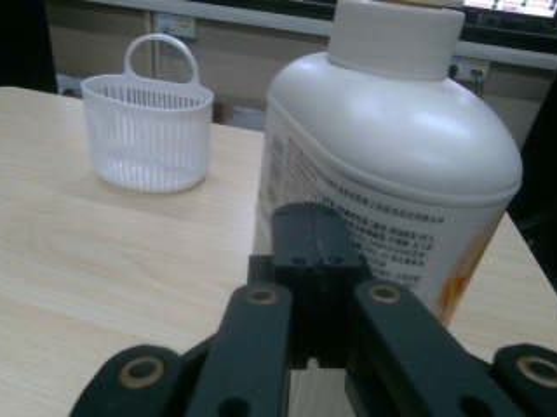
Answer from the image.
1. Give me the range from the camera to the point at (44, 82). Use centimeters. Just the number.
134.9
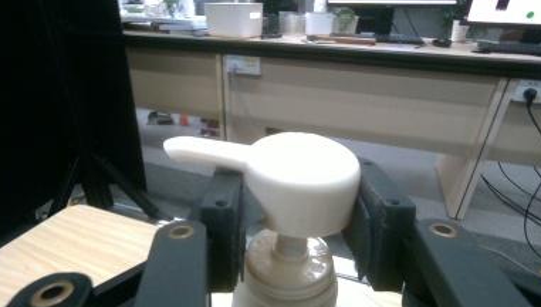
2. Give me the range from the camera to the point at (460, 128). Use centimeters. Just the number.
131.2
